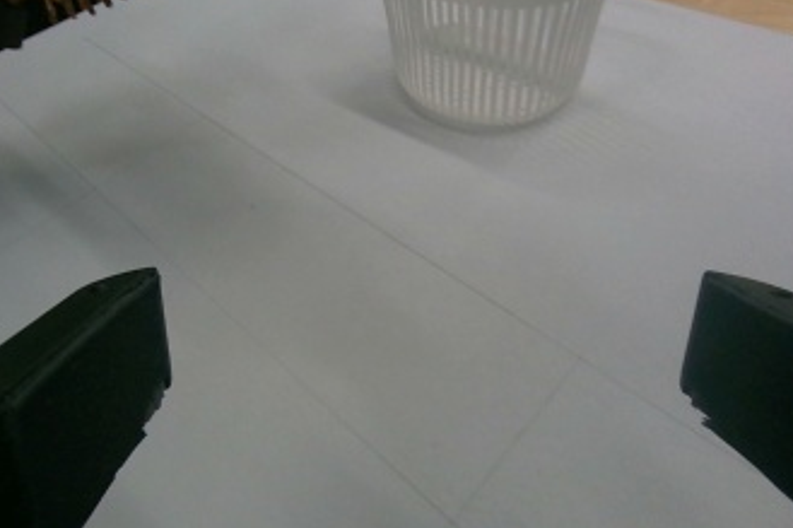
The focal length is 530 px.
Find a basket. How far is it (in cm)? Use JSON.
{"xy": [492, 44], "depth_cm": 28.5}
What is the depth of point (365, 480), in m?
0.218
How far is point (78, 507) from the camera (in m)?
0.065
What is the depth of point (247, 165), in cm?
34.7
